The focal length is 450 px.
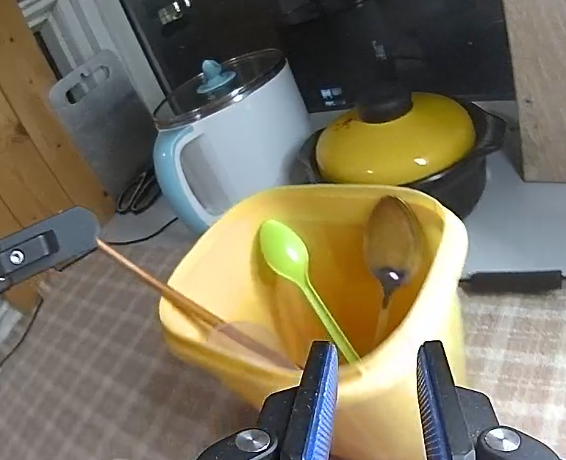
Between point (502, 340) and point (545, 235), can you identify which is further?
point (545, 235)

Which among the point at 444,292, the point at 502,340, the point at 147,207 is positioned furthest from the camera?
the point at 147,207

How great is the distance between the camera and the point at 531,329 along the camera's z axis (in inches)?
10.74

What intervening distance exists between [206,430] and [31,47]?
60.1 centimetres

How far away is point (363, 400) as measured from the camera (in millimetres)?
153

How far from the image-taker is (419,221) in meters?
0.211

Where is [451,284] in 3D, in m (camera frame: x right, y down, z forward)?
(0.066, 0.022, 0.169)

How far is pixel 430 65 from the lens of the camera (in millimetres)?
498

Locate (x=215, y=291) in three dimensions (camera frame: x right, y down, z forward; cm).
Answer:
(-3.9, 3.4, 25.6)

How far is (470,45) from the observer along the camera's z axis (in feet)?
1.487

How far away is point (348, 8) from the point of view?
0.502m

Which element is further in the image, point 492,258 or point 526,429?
point 492,258

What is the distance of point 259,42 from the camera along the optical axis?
0.605 meters

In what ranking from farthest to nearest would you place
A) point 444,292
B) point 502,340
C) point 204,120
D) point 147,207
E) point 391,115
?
point 147,207, point 204,120, point 391,115, point 502,340, point 444,292

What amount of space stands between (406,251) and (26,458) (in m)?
0.440

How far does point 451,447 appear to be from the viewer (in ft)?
0.235

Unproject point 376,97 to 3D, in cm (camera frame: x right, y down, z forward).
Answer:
(7.6, -11.2, 36.5)

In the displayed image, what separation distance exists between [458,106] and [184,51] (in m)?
0.481

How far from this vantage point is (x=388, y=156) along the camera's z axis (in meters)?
0.348

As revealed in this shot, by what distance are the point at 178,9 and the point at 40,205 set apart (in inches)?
14.07

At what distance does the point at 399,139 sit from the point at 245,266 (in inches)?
6.64

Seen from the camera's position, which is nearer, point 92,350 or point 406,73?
point 92,350

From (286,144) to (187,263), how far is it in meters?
0.265
